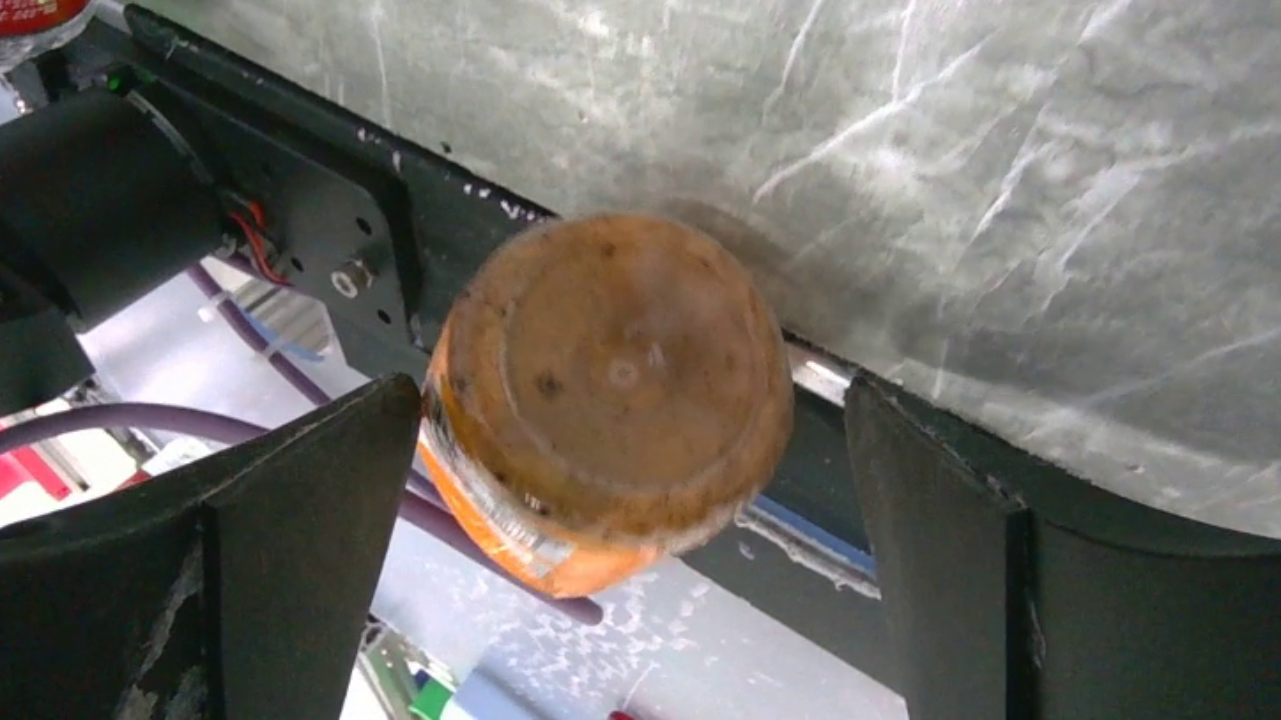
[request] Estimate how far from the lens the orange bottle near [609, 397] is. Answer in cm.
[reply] 14.1 cm
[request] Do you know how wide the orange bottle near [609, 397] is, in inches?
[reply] 2.9 in
